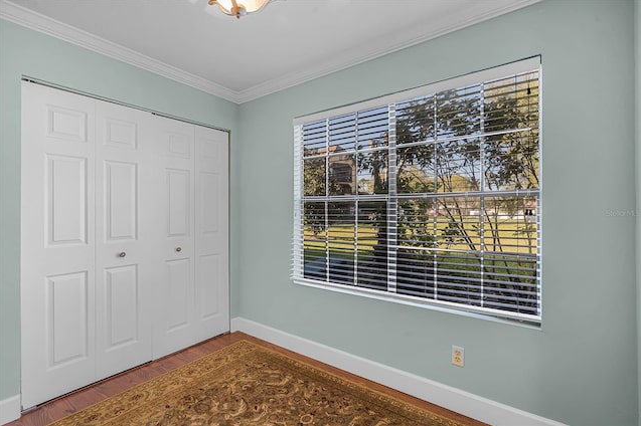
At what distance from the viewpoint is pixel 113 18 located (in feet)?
7.01

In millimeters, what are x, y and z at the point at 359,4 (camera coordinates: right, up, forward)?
(251, 1336, 1999)

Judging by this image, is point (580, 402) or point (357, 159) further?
point (357, 159)

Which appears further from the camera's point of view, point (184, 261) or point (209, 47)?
point (184, 261)

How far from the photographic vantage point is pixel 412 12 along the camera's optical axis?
6.82 ft

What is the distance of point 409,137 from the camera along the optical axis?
2.37 meters

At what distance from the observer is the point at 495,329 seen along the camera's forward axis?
1.97 m

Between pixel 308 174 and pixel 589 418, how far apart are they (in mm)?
2552

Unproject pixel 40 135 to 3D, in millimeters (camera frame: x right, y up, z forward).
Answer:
(-1936, 540, 2158)

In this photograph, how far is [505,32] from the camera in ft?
6.42

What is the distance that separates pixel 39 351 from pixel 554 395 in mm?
3297

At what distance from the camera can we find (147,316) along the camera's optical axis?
2761 millimetres

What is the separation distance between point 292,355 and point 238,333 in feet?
2.71

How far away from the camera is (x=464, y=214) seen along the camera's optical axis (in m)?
2.12

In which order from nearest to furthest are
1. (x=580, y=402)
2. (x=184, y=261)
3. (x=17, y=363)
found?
(x=580, y=402), (x=17, y=363), (x=184, y=261)

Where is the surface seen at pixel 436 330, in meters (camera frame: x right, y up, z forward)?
(0.81, -0.82, 2.20)

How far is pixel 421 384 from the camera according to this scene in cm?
223

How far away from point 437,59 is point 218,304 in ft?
10.0

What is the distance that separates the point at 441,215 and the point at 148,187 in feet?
8.06

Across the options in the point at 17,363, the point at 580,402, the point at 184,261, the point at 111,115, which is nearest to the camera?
the point at 580,402

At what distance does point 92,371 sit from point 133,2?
265 cm

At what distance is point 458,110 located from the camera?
2148 millimetres

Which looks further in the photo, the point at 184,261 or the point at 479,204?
the point at 184,261
